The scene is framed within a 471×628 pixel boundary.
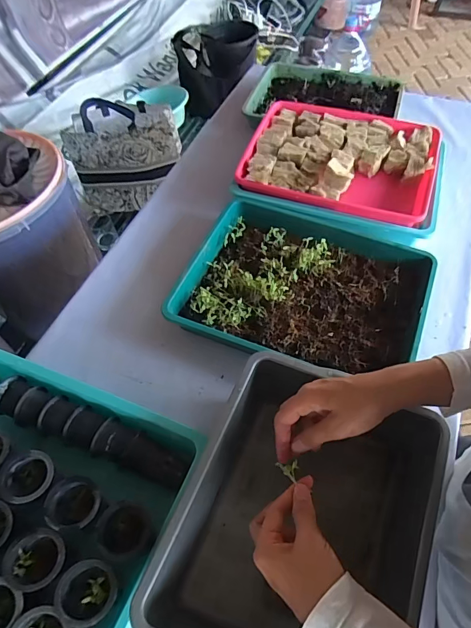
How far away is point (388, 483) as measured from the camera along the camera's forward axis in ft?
1.389

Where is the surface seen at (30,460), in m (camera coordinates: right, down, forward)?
(-0.216, 0.158, 0.422)

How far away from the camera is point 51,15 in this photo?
4.917ft

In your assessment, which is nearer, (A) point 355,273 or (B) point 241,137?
(A) point 355,273

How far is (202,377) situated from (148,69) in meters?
1.751

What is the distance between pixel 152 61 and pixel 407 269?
174.1 centimetres

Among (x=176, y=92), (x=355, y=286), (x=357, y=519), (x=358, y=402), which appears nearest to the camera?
(x=358, y=402)

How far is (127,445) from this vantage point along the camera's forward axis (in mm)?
446

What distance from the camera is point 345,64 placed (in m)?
2.120

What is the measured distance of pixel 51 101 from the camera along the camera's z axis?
59.68 inches

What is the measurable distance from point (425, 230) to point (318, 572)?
0.527 m

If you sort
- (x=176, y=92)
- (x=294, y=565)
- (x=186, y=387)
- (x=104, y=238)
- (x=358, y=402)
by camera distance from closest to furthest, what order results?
(x=294, y=565) → (x=358, y=402) → (x=186, y=387) → (x=104, y=238) → (x=176, y=92)

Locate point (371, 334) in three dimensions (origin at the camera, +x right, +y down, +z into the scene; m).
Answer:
(0.197, 0.031, 0.553)

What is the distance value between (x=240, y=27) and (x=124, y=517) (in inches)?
71.56

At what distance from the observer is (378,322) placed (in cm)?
57.1

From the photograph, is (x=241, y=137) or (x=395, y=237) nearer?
(x=395, y=237)

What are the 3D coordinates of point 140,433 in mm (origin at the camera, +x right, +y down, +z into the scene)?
(-109, 140, 454)

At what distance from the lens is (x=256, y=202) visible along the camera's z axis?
0.674 m

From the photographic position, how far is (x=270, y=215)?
662 millimetres

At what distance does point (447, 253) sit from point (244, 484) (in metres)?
0.494

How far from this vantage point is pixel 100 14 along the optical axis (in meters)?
1.656

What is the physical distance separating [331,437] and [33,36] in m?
1.655
